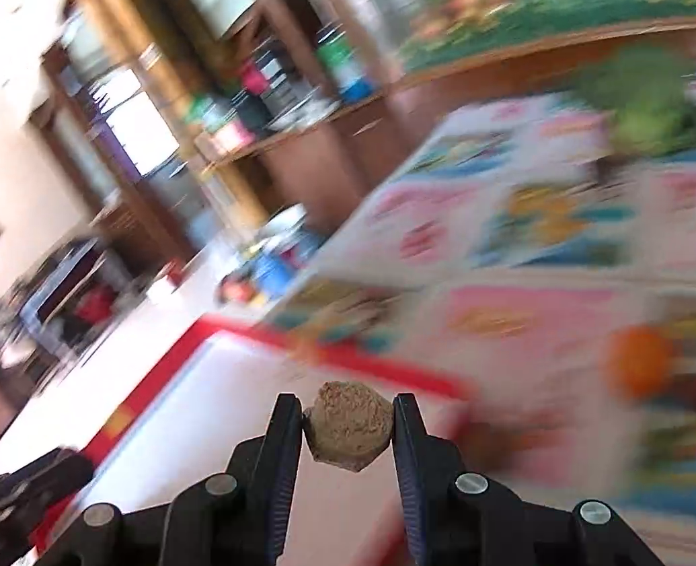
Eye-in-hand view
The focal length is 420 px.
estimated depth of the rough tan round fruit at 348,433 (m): 0.11
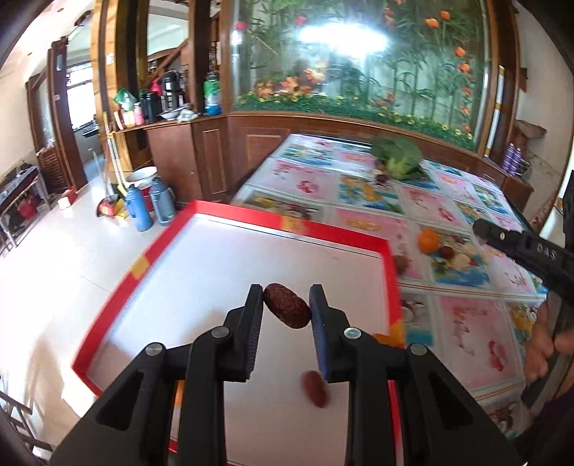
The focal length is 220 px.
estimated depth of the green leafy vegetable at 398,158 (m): 0.41
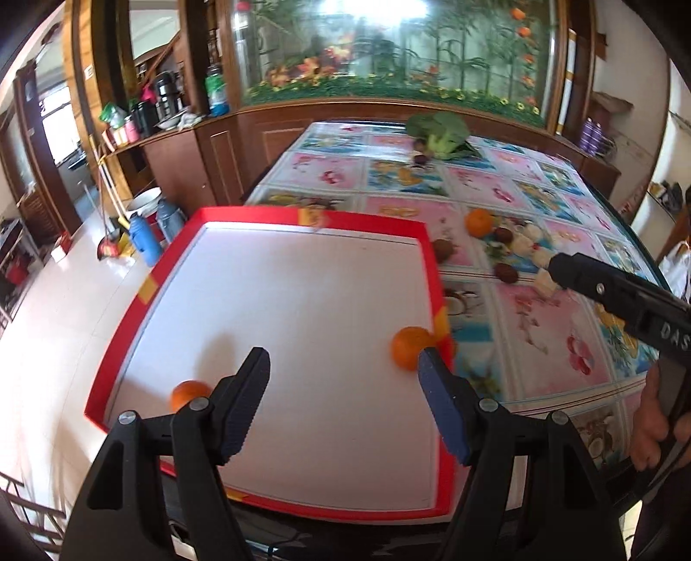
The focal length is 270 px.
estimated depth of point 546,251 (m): 0.24
